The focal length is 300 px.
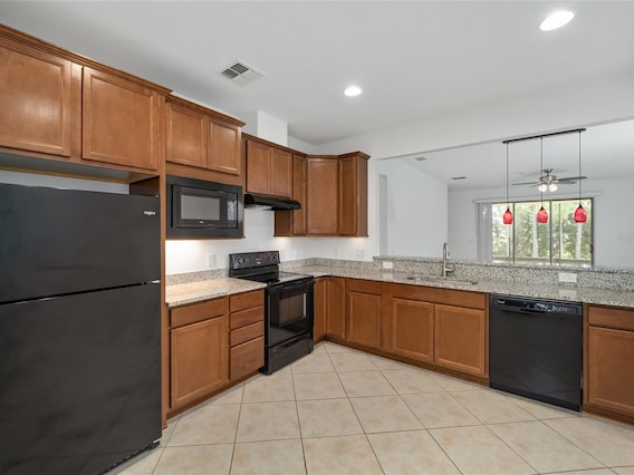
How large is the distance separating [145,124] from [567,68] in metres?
3.38

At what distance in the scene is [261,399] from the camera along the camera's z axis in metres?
2.60

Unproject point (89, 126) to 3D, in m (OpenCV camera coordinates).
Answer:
(-1.39, -0.67, 1.78)

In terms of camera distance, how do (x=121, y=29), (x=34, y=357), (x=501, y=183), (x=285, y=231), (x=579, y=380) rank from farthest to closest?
(x=501, y=183) > (x=285, y=231) > (x=579, y=380) > (x=121, y=29) > (x=34, y=357)

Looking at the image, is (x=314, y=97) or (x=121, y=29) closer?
(x=121, y=29)

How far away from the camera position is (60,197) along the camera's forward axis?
1.53 metres

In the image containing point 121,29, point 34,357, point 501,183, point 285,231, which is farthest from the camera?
point 501,183

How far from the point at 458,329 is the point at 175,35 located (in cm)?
340

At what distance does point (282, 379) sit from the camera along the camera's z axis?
2.96 meters

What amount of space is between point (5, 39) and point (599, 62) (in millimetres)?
4042

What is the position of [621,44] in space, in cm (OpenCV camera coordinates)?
(220, -141, 233)

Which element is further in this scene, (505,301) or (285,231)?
(285,231)

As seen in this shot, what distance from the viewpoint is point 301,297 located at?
3442mm

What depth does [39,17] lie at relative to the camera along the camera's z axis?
5.92 feet

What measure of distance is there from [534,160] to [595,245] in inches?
135

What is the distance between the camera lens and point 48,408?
1.49m

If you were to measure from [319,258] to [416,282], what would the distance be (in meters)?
1.72

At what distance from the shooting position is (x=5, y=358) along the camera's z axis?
1362 mm

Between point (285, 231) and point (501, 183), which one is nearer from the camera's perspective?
point (285, 231)

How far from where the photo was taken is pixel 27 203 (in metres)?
1.42

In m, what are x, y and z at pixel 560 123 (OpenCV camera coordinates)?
(2.30, -1.08, 3.01)

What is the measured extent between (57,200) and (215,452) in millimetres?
1806

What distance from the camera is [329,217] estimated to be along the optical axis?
13.5 feet
